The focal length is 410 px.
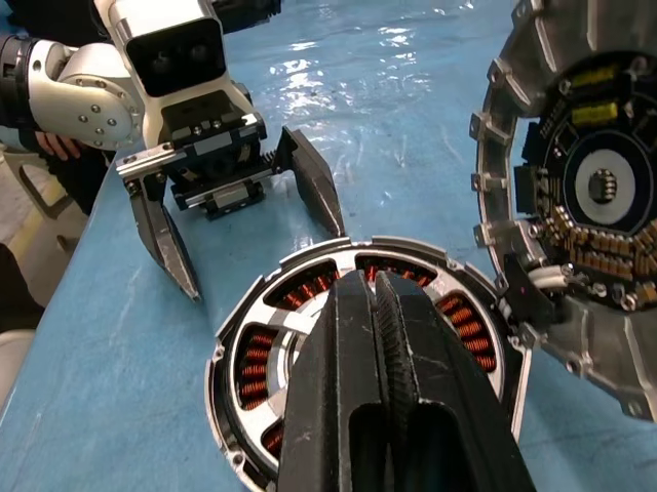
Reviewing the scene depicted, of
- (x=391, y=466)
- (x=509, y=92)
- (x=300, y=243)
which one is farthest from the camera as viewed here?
(x=300, y=243)

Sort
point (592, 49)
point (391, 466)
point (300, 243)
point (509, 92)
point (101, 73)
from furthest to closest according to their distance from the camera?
point (101, 73), point (300, 243), point (509, 92), point (592, 49), point (391, 466)

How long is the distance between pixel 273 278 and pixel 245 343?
0.086ft

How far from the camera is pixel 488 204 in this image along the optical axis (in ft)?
0.408

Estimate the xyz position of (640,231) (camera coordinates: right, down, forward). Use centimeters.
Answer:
(6.5, -0.4, 8.2)

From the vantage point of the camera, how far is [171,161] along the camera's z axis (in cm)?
20.2

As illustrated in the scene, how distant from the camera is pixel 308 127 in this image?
0.314 metres

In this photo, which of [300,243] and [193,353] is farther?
[300,243]

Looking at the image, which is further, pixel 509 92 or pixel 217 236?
pixel 217 236

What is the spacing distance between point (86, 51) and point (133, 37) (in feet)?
0.420

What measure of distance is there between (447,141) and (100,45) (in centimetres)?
23.6

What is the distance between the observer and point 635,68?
0.253 feet

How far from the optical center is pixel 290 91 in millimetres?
378

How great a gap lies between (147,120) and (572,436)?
0.736 feet

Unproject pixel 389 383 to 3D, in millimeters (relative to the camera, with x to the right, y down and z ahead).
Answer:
(11, 22, 65)

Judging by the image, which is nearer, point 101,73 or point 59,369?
point 59,369

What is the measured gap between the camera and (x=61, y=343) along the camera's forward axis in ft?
0.602

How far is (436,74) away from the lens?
1.169ft

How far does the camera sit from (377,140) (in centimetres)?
27.8

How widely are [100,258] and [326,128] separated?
17.9cm

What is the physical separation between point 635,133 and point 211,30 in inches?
6.32

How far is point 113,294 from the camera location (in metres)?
0.202

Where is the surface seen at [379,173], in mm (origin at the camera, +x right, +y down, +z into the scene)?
(34, -45, 247)
